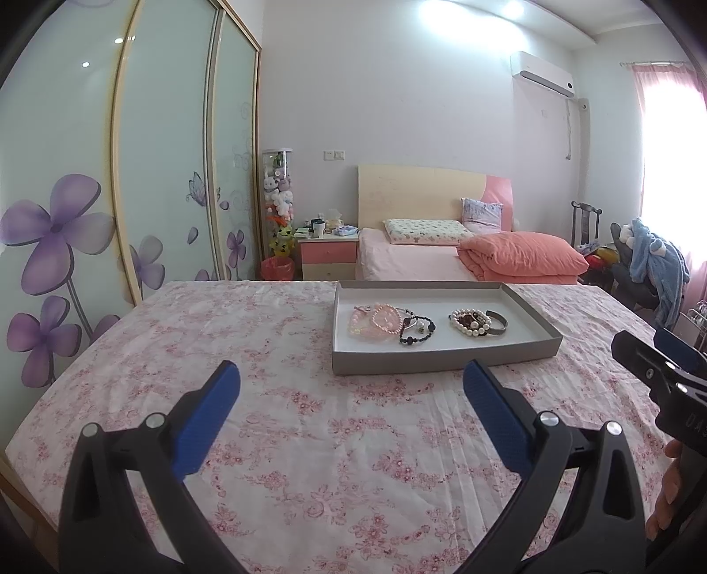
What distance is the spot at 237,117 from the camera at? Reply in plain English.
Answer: The depth of the spot at 237,117 is 1.565 m.
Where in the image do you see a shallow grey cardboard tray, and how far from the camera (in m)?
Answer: 442,358, 0.291 m
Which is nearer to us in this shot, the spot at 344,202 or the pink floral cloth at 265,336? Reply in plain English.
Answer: For the spot at 344,202 versus the pink floral cloth at 265,336, closer to the camera is the pink floral cloth at 265,336.
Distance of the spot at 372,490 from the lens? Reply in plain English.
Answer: Seen from the camera, the spot at 372,490 lies at a depth of 0.169 m.
